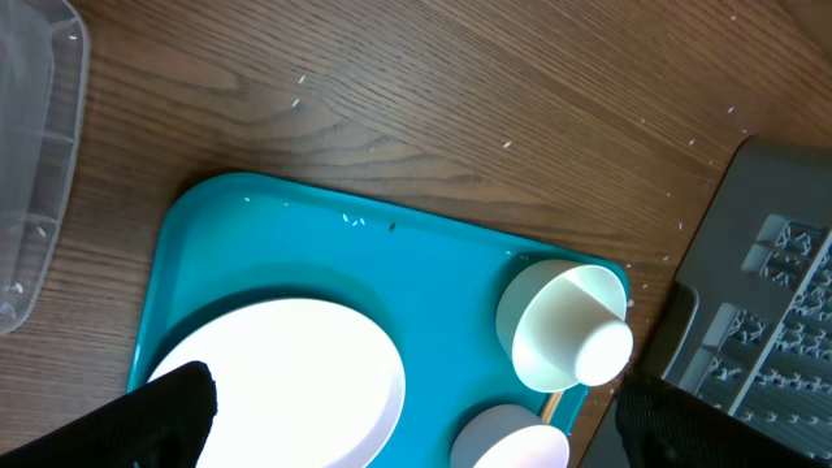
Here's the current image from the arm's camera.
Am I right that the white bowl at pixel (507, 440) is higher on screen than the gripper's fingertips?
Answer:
No.
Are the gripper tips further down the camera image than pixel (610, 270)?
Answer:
Yes.
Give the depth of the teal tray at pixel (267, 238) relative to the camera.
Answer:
The teal tray sits about 10.9 in away.
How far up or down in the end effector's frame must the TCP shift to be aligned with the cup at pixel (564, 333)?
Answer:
The TCP, moving up or down in the gripper's frame to center on the cup at pixel (564, 333), needs to go 5.3 in down.
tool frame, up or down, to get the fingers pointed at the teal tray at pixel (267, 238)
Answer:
To aim directly at the teal tray at pixel (267, 238), the end effector must shift, in its own frame, down.
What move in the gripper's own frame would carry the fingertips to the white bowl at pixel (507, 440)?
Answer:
The move is 3.1 in to the right, 9.8 in down and 7.1 in forward.
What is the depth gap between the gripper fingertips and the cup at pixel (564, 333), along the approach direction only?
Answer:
7.2 in ahead.
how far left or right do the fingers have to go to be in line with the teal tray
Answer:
Probably 3.9 in to the left.
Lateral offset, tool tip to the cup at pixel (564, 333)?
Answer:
That's 4.4 in to the right.
